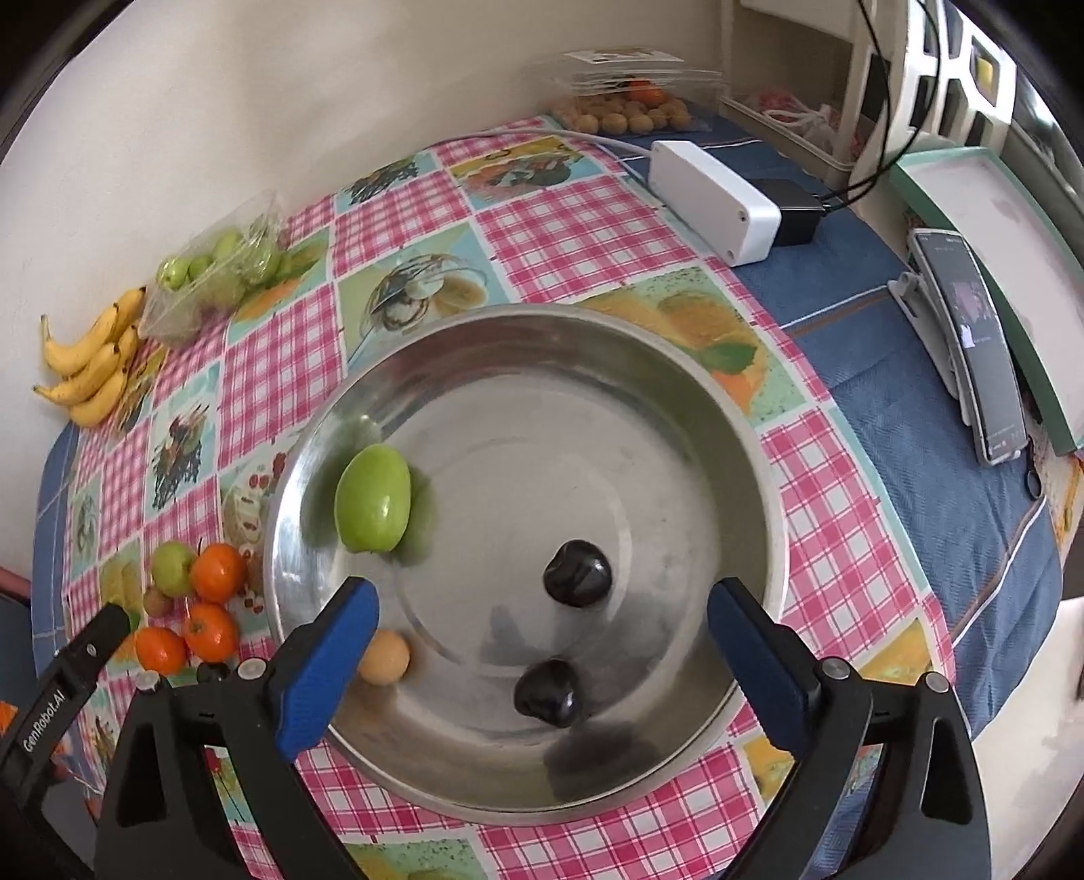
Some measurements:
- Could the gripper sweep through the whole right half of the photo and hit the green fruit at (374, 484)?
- no
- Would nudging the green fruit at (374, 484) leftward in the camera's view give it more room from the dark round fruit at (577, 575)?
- yes
